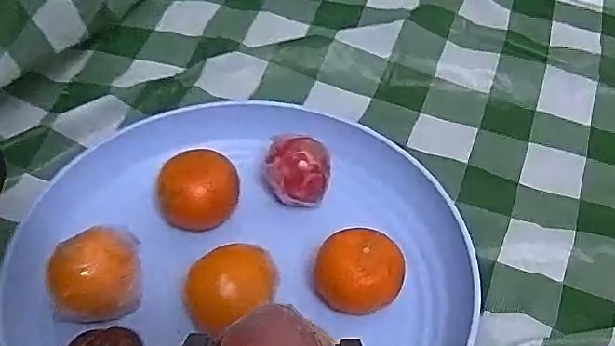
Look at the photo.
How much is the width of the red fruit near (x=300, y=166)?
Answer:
roughly 3.1 centimetres
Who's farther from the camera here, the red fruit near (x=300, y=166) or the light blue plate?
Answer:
the red fruit
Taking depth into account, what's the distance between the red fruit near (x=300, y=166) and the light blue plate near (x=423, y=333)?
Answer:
roughly 9.5 centimetres
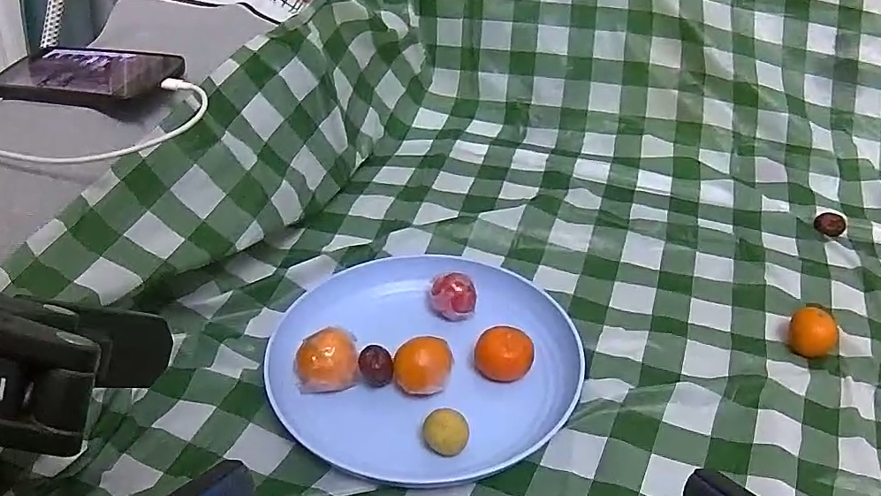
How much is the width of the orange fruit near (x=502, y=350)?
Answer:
roughly 3.8 centimetres
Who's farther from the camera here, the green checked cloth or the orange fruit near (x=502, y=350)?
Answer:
the green checked cloth
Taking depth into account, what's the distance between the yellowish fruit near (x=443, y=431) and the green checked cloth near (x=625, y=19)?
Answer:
roughly 50.4 centimetres
